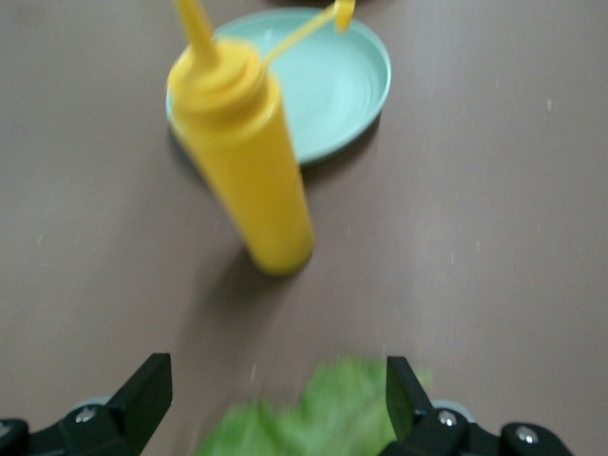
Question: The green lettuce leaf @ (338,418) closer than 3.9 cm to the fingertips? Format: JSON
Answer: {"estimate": false}

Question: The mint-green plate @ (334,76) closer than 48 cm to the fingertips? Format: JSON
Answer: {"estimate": true}

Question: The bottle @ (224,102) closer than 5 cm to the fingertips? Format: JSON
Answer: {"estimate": false}

